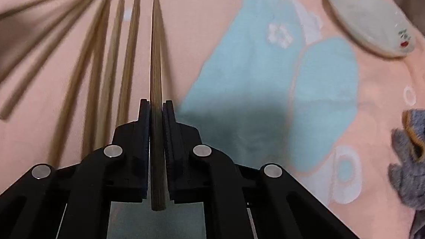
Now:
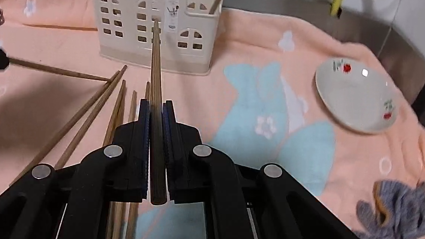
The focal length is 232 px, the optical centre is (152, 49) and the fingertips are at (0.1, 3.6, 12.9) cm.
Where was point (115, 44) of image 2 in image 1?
out of view
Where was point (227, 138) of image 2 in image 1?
[237, 43]
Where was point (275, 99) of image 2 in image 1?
[285, 10]
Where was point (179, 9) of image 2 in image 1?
out of view
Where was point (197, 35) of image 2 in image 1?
out of view
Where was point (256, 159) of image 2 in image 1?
[275, 67]
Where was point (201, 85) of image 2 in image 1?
out of view
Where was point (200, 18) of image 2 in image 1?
out of view
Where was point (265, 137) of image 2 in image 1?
[280, 46]
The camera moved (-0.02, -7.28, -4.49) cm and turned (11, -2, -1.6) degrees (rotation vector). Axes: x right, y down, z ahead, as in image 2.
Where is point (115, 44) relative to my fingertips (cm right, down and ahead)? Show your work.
In image 1: out of view, so can't triangulate
Estimated depth ≈ 37.6 cm
Right of the camera = (x − centre x) × depth / focal length = (115 − 152) × 37.6 / 232 = -6.0 cm
Down from the camera = (y − centre y) × depth / focal length = (44 − 49) × 37.6 / 232 = -0.8 cm
Offset = (right, down, depth) − fingertips = (-6.0, -0.8, 37.6) − (0.1, 3.6, 12.9) = (-6.1, -4.4, 24.7) cm
Would closing now pinch that exact spot? no
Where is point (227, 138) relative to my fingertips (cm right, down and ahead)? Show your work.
In image 1: (237, 43)
Lens distortion: too large to triangulate
Estimated depth ≈ 26.4 cm
Right of the camera ≈ 9.4 cm
Down from the camera ≈ 11.2 cm
Offset = (right, down, depth) − fingertips = (9.4, 11.2, 26.4) − (0.1, 3.6, 12.9) = (9.3, 7.6, 13.5) cm
Would closing now pinch that exact spot? no
